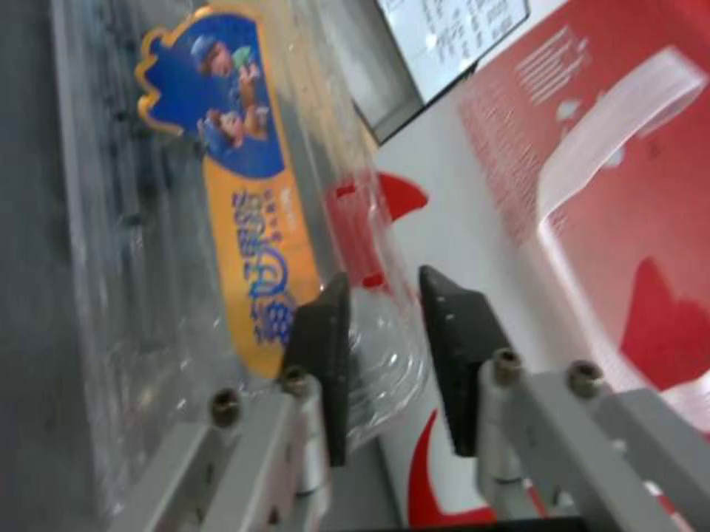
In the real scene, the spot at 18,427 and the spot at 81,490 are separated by 2.4 cm, point to point.
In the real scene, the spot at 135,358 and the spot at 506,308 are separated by 21.3 cm, point to point.
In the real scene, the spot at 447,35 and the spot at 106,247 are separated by 277.4 cm, point to point.
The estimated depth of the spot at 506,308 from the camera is 24.0 cm.
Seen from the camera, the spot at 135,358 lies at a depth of 14.3 cm.
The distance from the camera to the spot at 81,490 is 11.6 cm.
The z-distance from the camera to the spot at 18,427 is 10.8 cm.
